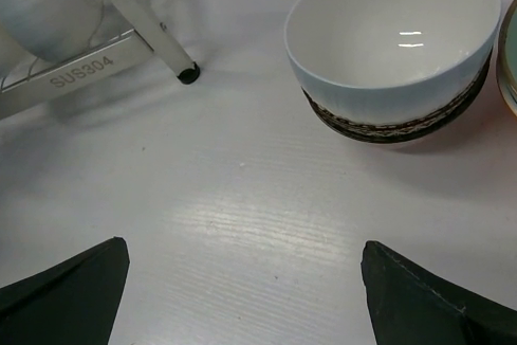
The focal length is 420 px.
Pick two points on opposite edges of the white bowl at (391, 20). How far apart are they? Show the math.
True span ≈ 10.7 cm
Edges: (298, 80), (499, 13)
Span in pixels = √((499 - 298)² + (80 - 13)²) = 212 px
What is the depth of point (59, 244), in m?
0.41
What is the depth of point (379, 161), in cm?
31.5
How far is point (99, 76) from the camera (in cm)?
37.9
